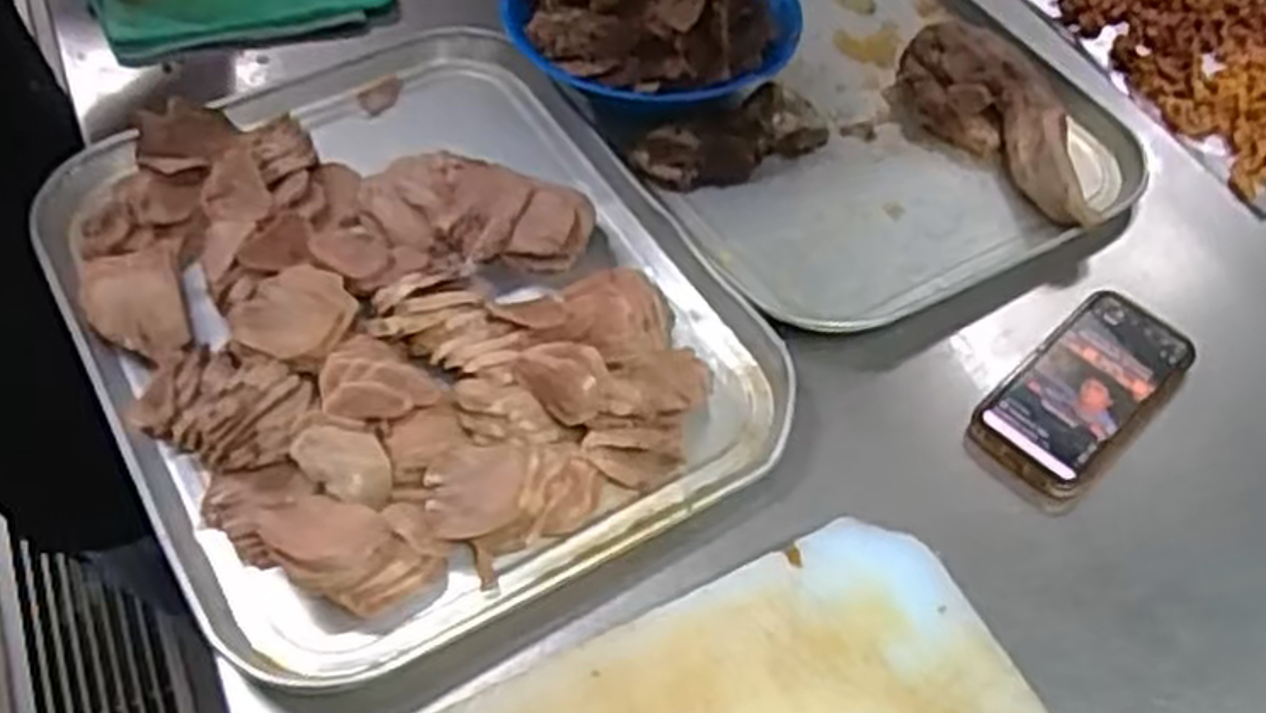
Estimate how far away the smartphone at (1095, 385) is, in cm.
71.9
